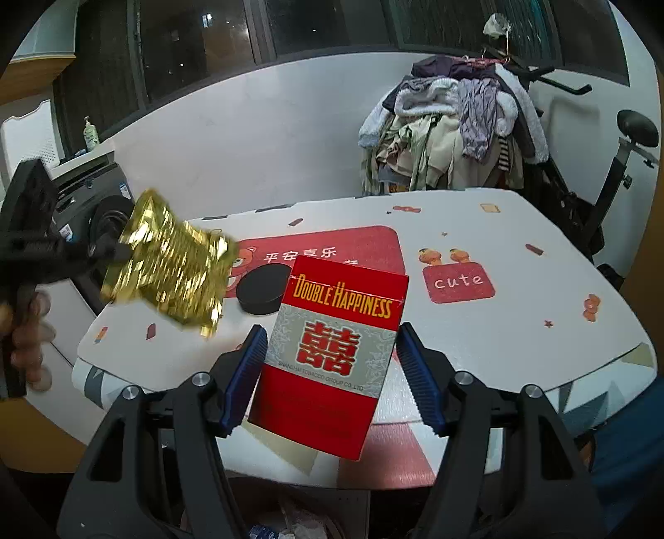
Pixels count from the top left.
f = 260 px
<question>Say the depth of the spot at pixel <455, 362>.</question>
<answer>approximately 8.8in</answer>
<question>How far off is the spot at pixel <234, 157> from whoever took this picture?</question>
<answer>approximately 43.2in</answer>
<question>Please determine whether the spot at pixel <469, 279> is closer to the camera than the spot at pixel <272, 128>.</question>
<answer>yes</answer>
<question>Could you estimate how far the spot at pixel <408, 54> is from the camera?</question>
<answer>approximately 35.6in</answer>
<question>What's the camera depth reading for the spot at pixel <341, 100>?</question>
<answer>approximately 40.5in</answer>
